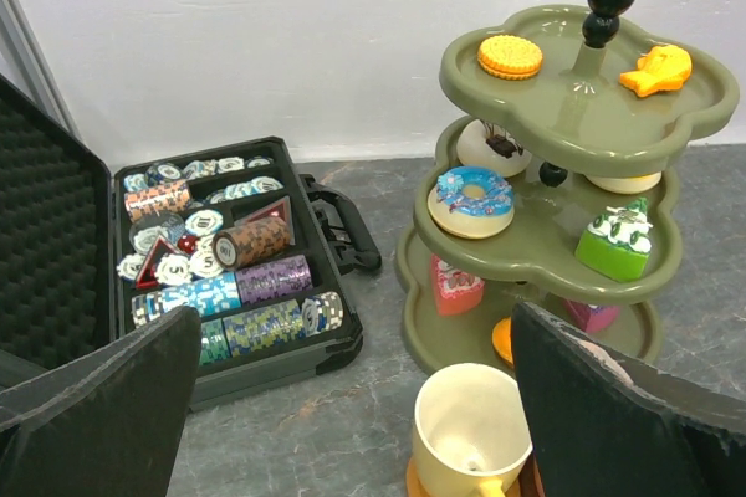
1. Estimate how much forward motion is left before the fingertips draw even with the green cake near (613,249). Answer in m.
0.169 m
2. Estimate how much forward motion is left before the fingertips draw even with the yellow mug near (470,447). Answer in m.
0.066 m
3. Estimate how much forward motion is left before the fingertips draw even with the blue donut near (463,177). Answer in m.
0.247 m
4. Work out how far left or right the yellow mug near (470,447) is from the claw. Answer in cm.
Right by 8.9 cm
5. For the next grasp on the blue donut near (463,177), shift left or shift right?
Right
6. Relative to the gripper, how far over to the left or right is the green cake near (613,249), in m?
Right by 0.189 m
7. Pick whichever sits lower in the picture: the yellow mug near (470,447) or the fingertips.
The yellow mug near (470,447)
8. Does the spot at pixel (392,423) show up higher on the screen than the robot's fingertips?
No
